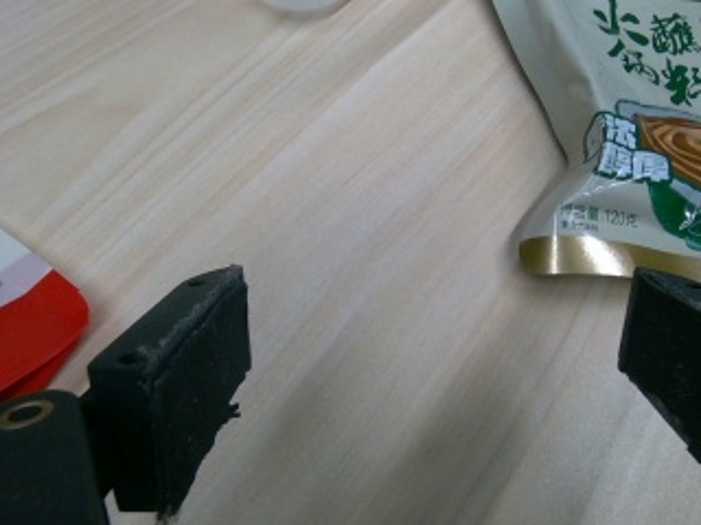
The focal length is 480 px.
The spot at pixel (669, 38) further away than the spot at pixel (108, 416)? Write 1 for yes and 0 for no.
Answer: 1
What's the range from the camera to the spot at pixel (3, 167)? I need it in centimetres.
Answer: 15.7
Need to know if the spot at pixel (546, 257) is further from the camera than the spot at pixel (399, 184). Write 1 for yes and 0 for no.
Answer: 0
